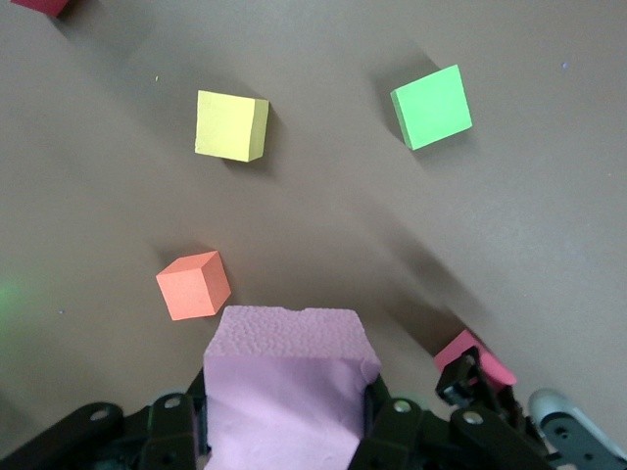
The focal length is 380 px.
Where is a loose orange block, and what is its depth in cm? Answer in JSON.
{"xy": [193, 285], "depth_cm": 45.0}
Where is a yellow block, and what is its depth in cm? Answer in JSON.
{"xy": [231, 125], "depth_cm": 38.8}
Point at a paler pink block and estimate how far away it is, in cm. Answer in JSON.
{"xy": [284, 382], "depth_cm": 12.6}
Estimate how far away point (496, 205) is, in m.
0.437
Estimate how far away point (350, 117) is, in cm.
42.9
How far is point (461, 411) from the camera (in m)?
0.111
